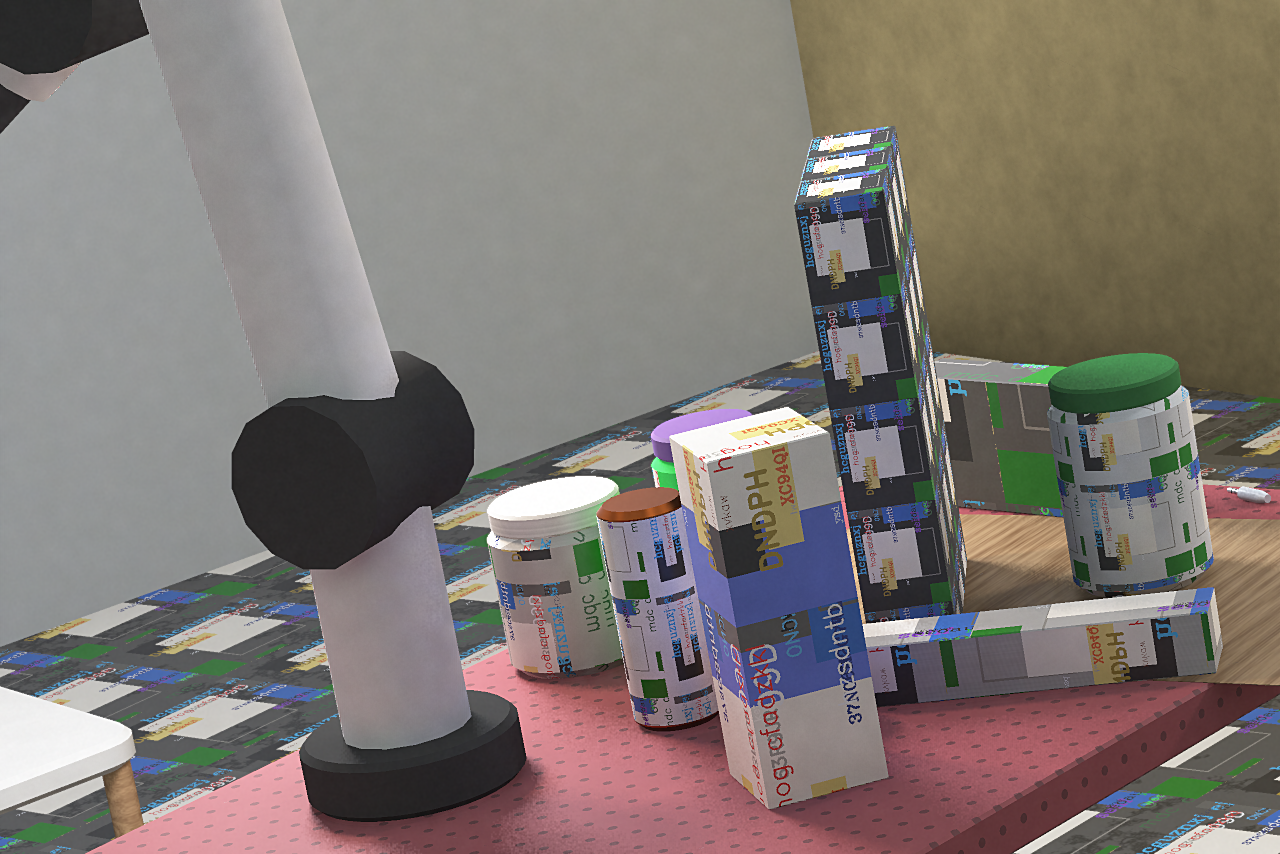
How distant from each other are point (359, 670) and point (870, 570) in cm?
31.5

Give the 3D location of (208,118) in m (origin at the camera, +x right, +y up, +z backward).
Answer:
(-0.237, 0.170, -2.537)

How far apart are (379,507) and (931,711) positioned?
1.110ft

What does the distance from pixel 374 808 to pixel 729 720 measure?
212 mm

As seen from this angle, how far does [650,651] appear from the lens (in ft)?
8.693

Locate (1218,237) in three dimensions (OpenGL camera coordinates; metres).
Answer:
(0.796, 0.261, -6.344)

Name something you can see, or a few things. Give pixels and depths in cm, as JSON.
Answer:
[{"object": "jar", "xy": [1129, 475], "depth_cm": 272.6}]

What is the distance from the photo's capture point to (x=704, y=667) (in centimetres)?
266.0

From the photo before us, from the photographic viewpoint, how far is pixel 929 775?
2513 mm

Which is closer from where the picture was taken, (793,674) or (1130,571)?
(793,674)

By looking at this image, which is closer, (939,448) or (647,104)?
(939,448)

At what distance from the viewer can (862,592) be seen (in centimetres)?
270.8

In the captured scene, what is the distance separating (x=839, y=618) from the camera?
8.180 feet

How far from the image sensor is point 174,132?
635.1cm

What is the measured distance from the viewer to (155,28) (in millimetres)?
2541

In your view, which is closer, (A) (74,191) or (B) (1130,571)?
(B) (1130,571)

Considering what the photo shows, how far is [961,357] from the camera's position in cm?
686.9

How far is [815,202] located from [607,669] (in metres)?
0.336
